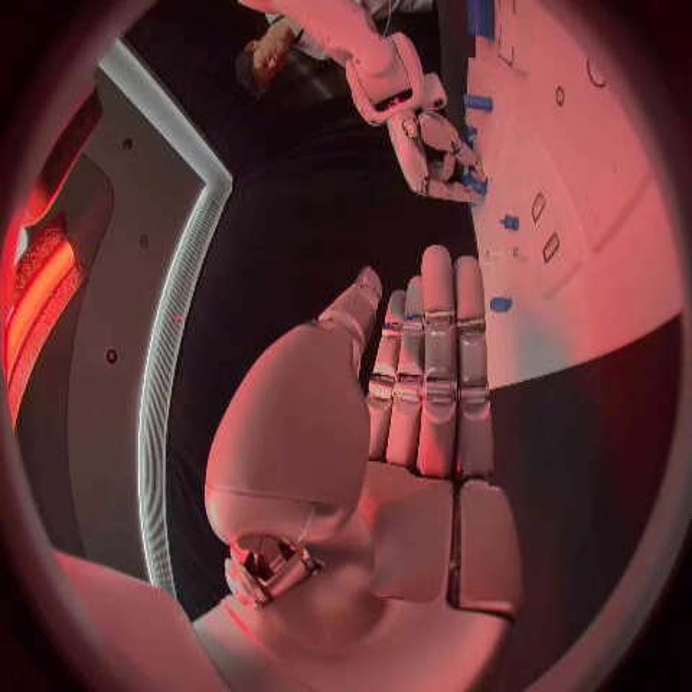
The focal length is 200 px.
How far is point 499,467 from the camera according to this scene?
0.18 m

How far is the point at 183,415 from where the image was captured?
92.9 cm

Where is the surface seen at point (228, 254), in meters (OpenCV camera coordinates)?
(-0.775, -0.468, 1.056)

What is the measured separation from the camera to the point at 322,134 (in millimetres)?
1001

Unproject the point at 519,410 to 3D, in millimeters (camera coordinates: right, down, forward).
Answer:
(180, 55, 154)

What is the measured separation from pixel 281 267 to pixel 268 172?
796mm

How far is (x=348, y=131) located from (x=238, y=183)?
39.29 inches

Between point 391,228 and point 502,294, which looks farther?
point 391,228

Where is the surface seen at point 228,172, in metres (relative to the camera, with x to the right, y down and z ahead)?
(-1.112, -1.277, 1.313)

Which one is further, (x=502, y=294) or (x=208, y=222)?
(x=208, y=222)

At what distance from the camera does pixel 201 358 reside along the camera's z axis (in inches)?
37.57

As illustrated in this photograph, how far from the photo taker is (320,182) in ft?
2.93

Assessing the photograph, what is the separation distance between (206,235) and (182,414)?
1.09 metres

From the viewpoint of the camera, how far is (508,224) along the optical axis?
160 millimetres

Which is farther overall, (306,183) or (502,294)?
(306,183)

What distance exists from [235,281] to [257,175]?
0.79 metres

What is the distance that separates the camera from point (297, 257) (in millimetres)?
829

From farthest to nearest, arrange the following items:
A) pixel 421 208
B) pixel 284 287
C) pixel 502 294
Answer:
pixel 284 287
pixel 421 208
pixel 502 294

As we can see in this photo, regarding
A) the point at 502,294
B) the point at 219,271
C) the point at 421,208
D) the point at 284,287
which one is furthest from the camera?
the point at 219,271

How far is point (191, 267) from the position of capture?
1.13 m

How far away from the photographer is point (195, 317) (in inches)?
41.88

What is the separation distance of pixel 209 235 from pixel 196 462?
52.07 inches

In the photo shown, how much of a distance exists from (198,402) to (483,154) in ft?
4.51
